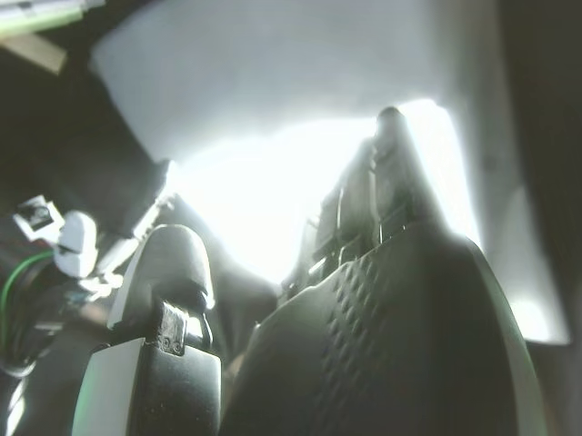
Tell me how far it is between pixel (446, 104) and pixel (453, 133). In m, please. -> 0.036 metres
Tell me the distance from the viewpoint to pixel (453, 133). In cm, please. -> 33.7 centimetres
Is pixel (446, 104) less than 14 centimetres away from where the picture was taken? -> no
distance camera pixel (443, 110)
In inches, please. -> 12.6 inches
